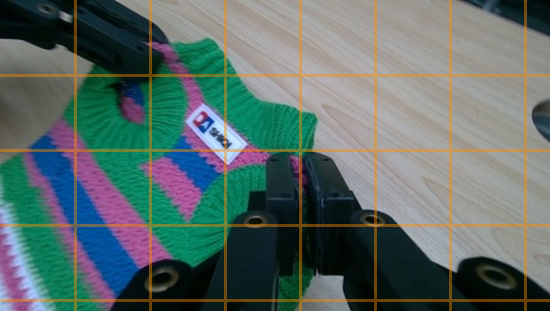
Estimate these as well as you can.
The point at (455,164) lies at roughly 16.4cm from the camera.
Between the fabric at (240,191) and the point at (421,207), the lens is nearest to the fabric at (240,191).
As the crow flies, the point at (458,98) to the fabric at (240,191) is 16.8cm.
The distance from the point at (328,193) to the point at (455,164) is 12.7cm.
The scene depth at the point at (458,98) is 19.2cm.
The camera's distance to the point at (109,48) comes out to 12.2cm.
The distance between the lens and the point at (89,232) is 12.1cm.
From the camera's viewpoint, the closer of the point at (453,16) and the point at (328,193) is the point at (328,193).
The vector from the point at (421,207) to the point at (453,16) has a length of 18.8cm.
